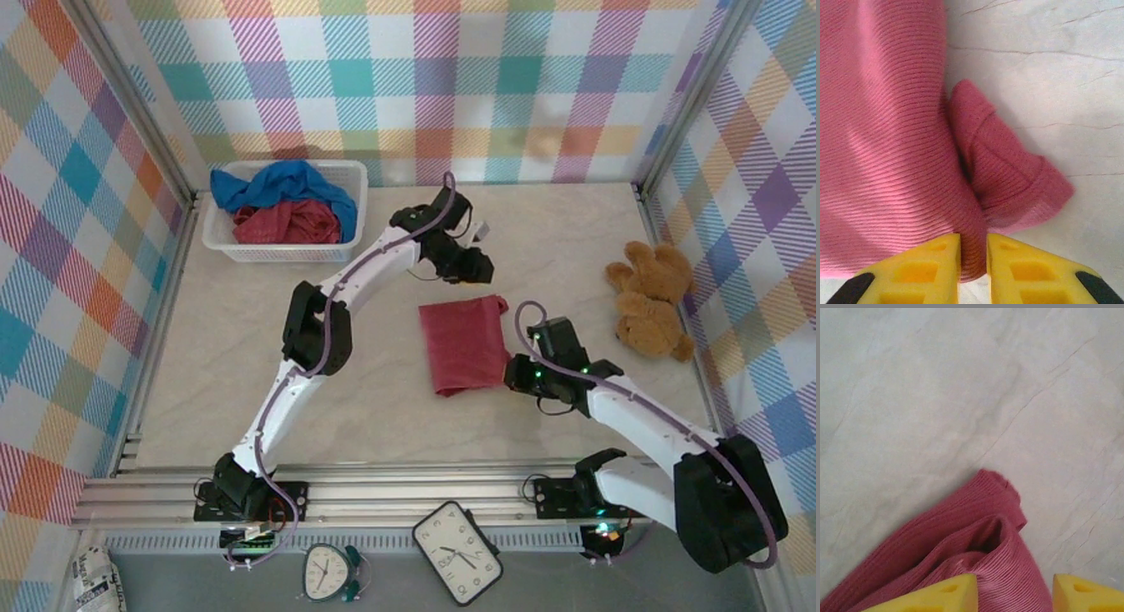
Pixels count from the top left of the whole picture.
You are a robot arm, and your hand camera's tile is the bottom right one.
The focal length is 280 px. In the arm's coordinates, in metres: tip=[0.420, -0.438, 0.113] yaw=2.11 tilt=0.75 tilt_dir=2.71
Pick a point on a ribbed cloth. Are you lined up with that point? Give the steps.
Ribbed cloth: at (967, 546)
Going straight down, the gripper lands at: (936, 544)
Offset right in the image ≈ 0.017 m
Offset up in the image ≈ -0.003 m
Image right, in the arm's axes = (cos(yaw), sin(yaw)) = (cos(2.11), sin(2.11)) = (-0.513, 0.858)
Image up, in the arm's axes = (-sin(yaw), cos(yaw)) = (-0.858, -0.513)
Move = offset right * image right + offset up * image up = 0.017 * (-0.513, 0.858) + (-0.003) * (-0.858, -0.513) = (-0.006, 0.016) m
Goal = tip + move = (0.420, -0.438) + (-0.006, 0.016) = (0.414, -0.422) m
Length of the move = sqrt((-0.006)^2 + 0.016^2) = 0.017 m
Lined up (within 0.02 m)? 0.017 < 0.02, so yes
